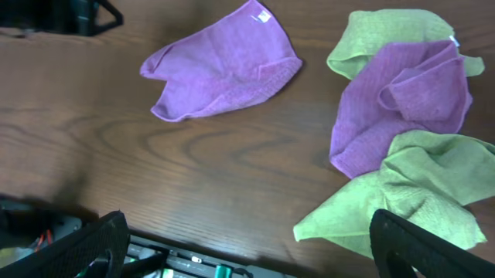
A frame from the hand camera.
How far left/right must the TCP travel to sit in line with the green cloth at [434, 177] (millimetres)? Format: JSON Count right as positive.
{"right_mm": 250}
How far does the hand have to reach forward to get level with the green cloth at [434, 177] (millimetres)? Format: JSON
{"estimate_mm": 209}
